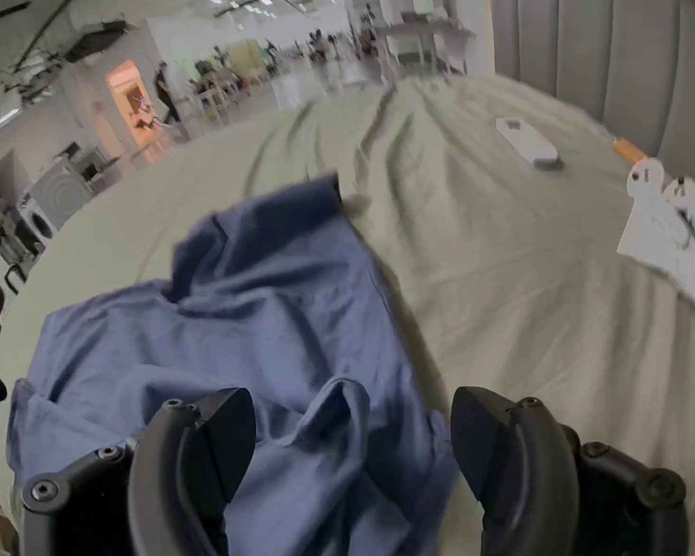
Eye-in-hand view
Pixel 522,312 sits 17 cm from the camera.
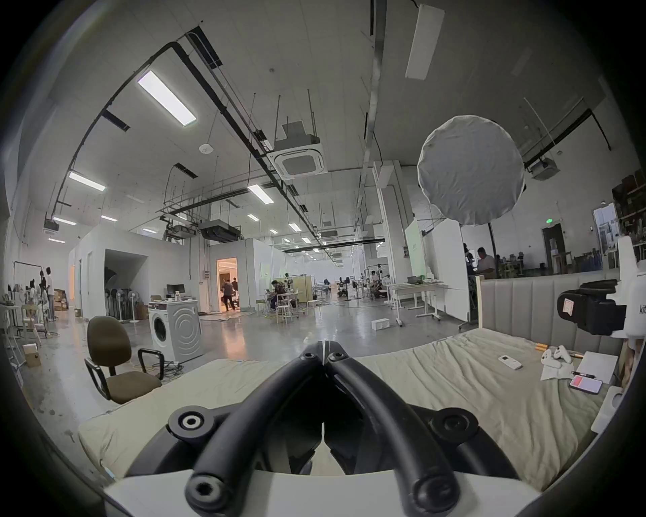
Pixel 415,105 sits 358 cm from the camera.
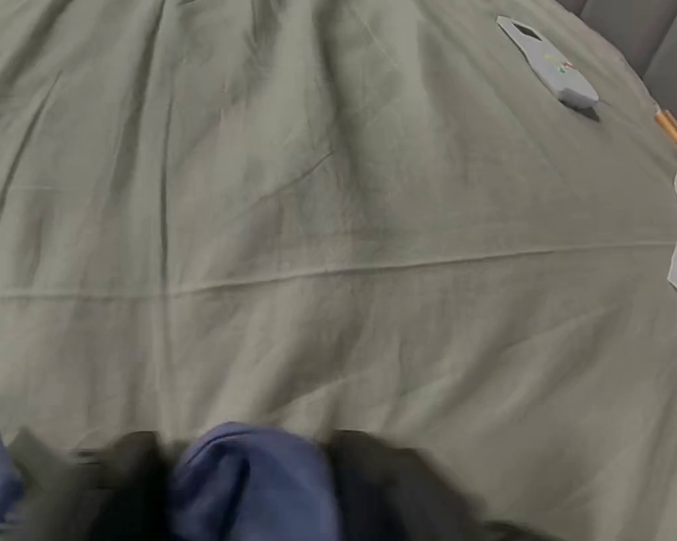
Pixel 17,312 sits 10 cm from the camera.
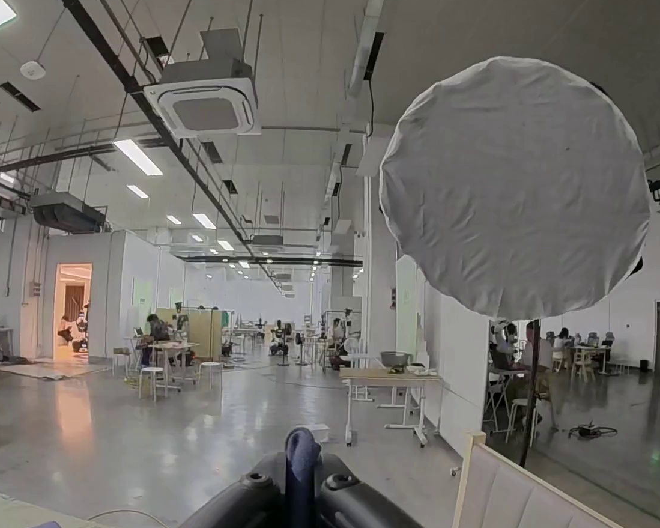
Pixel 270,428 sits 353 cm from the camera.
